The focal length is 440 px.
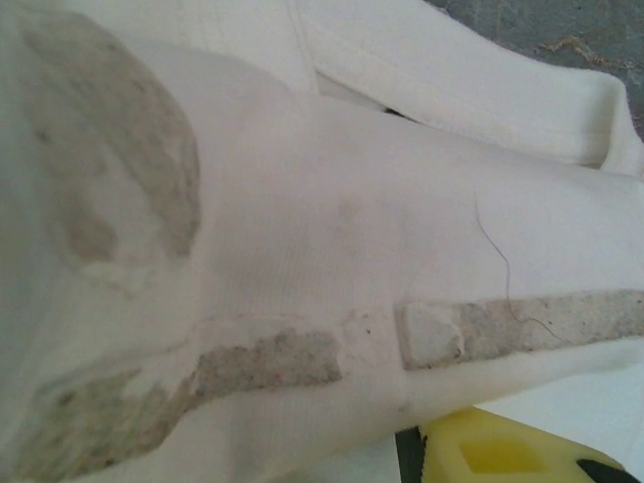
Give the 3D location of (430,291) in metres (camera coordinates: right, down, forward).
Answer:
(0.021, 0.010, 0.086)

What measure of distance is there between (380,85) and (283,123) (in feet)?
0.128

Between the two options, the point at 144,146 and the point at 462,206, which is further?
the point at 462,206

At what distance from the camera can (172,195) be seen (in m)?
0.064

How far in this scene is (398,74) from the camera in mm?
114

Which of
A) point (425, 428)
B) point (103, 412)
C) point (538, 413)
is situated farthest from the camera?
point (538, 413)

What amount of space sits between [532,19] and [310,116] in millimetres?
91

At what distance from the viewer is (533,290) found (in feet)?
0.352

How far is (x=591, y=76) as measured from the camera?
152mm

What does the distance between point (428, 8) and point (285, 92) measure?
0.054 m

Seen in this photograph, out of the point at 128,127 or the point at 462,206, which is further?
the point at 462,206

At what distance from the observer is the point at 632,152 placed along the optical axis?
16.3cm

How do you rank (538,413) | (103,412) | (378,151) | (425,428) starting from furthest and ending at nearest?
1. (538,413)
2. (378,151)
3. (425,428)
4. (103,412)

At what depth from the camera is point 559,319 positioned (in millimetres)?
111

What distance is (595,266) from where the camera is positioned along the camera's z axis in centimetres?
12.7

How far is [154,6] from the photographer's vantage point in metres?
0.084

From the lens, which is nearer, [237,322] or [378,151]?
[237,322]

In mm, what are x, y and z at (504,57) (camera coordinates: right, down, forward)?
(55, -55, 132)

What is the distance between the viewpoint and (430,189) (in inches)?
3.85

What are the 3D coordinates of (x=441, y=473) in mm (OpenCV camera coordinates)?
(17, 33, 62)

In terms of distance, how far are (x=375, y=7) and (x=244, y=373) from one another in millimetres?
92

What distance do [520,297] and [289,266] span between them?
0.060 metres

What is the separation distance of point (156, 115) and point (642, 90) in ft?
0.609
